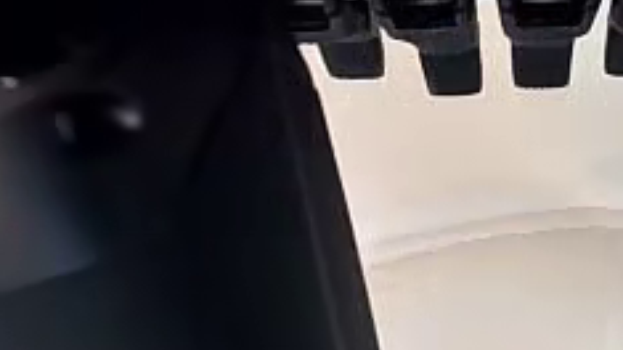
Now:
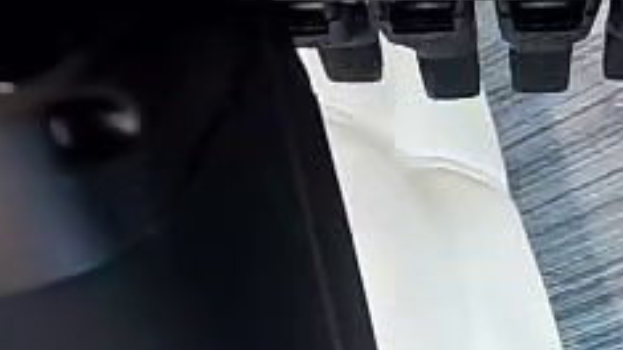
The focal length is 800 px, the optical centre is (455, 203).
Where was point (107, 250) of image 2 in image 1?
on the gripper
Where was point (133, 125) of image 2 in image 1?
on the gripper
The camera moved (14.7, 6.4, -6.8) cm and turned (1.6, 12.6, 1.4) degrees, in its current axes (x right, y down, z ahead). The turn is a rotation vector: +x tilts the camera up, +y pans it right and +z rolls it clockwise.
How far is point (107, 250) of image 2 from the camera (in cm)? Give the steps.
Same point in image 1: it moves with the camera, so can't triangulate
Estimated depth ≈ 4.8 cm
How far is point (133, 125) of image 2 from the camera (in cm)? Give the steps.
Same point in image 1: it moves with the camera, so can't triangulate
Estimated depth ≈ 4.7 cm
